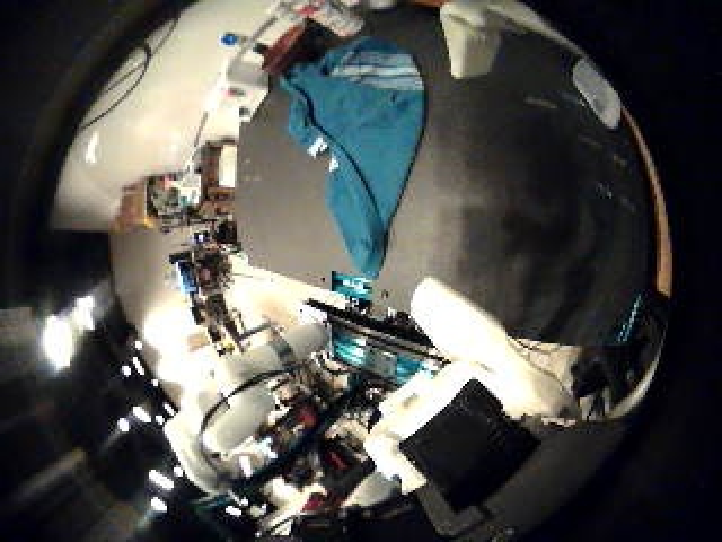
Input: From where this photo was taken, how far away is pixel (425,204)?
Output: Roughly 212 mm
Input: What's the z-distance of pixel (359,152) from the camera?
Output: Roughly 238 mm
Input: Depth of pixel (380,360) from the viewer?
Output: Roughly 407 mm
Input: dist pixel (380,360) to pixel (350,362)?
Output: Roughly 116 mm
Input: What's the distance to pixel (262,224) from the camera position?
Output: Roughly 465 mm
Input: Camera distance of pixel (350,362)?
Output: Roughly 476 mm
